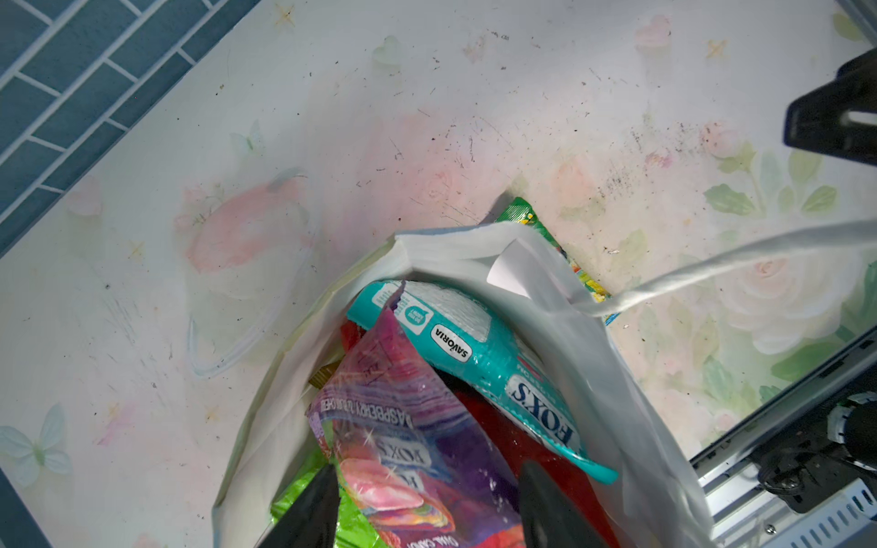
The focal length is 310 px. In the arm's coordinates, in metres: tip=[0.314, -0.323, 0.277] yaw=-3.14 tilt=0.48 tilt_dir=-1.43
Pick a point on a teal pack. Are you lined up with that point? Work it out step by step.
Teal pack: pixel (467, 343)
Going straight down, the gripper lands at: (425, 468)
Gap right in the image ≈ 0.017 m
Gap up in the image ≈ 0.031 m
Image right, in the arm's axes = (cos(yaw), sin(yaw)) = (cos(-3.14), sin(-3.14)) = (-1.000, -0.002)
Image up, in the arm's axes = (-sin(yaw), cos(yaw)) = (0.002, -1.000)
Move = gap right × image right + gap up × image up = 0.017 × (-1.000, -0.002) + 0.031 × (0.002, -1.000) = (-0.017, -0.031) m
New position = tip + move = (0.314, -0.323) + (-0.017, -0.031) = (0.297, -0.354) m
Distance to move = √((-0.017)² + (-0.031)²) = 0.035 m
Lined up (within 0.02 m)? 0.035 ≥ 0.02, so no
